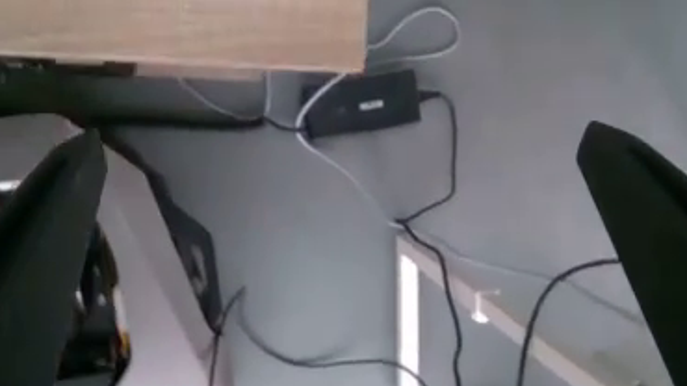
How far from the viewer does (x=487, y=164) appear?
3.977ft

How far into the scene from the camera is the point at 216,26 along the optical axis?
337 millimetres

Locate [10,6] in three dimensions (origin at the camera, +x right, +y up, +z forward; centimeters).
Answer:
(-18.1, 10.2, 31.0)

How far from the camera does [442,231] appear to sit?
1.21 m

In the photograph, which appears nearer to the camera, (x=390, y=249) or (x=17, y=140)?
(x=17, y=140)

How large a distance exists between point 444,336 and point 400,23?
0.63 m

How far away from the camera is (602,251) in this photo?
4.263ft

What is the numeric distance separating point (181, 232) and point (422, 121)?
522 millimetres

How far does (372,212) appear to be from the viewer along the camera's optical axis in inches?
46.10

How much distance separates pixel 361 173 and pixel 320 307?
270 millimetres

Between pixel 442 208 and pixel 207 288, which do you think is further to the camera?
pixel 442 208

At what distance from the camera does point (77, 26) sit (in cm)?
31.9

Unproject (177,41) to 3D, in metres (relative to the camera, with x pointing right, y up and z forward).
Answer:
(-0.094, 0.086, 0.333)

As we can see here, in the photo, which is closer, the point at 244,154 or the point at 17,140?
the point at 17,140

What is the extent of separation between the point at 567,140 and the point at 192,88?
74.8 cm

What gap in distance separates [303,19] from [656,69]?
1147 millimetres

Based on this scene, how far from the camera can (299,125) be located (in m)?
1.07

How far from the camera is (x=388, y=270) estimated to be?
3.922 ft

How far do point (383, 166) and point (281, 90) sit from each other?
249 mm

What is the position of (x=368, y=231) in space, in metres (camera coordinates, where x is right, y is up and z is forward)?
(0.045, -0.072, 1.174)

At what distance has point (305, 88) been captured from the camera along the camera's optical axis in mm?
1074
